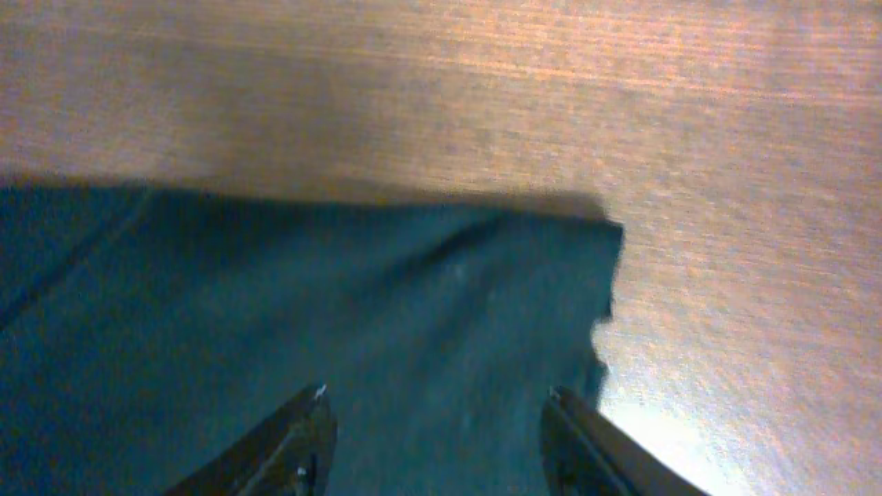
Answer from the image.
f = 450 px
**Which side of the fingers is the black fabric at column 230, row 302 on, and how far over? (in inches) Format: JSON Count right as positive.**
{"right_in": -3.5}

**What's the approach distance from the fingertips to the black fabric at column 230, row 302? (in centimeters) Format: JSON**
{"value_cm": 9.2}

